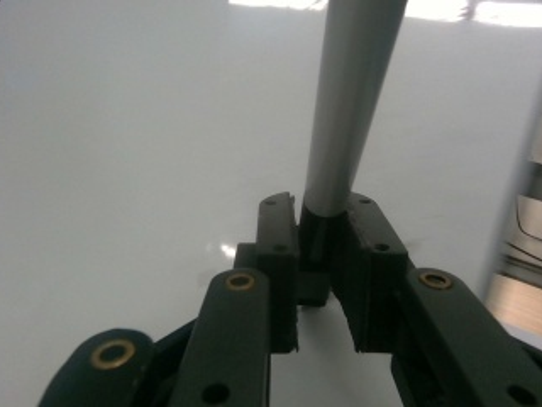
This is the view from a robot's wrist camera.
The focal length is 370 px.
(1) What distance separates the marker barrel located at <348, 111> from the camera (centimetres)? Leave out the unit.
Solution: 6.7
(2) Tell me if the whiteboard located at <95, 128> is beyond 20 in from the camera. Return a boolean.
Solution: False
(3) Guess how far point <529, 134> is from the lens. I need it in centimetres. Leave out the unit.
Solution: 12.3
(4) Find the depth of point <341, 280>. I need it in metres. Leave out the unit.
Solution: 0.092
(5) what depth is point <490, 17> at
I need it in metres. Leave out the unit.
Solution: 0.147
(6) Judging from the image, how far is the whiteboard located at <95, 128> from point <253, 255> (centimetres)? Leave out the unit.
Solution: 14.7
